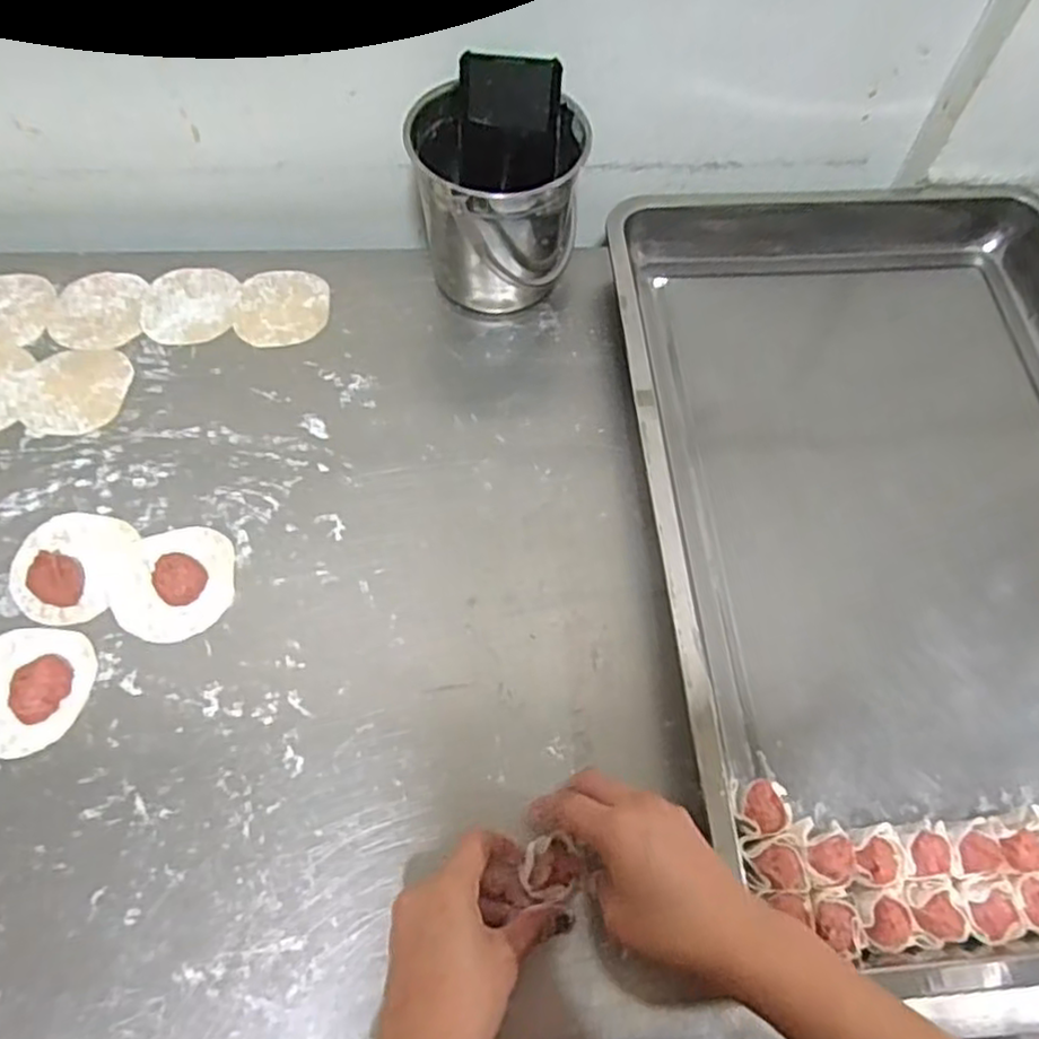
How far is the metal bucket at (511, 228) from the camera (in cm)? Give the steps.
Edge pixels: (455, 80), (455, 305)
Real size ≈ 18.2 cm
Apparent size = 305 - 80 = 225 px
Focal length ≈ 780 px
Depth = focal length · real size / apparent size = 780 · 18.2 / 225 = 63.1 cm
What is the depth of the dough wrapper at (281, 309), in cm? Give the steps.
Edge pixels: (234, 309), (330, 309)
Real size ≈ 8.1 cm
Apparent size = 330 - 234 = 96 px
Depth = focal length · real size / apparent size = 780 · 8.1 / 96 = 65.8 cm
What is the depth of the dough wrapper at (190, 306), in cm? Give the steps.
Edge pixels: (142, 305), (236, 305)
Real size ≈ 7.9 cm
Apparent size = 236 - 142 = 94 px
Depth = focal length · real size / apparent size = 780 · 7.9 / 94 = 65.6 cm
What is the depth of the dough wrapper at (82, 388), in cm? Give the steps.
Edge pixels: (18, 394), (128, 393)
Real size ≈ 8.6 cm
Apparent size = √((128 - 18)² + (394 - 393)²) = 110 px
Depth = focal length · real size / apparent size = 780 · 8.6 / 110 = 61.0 cm
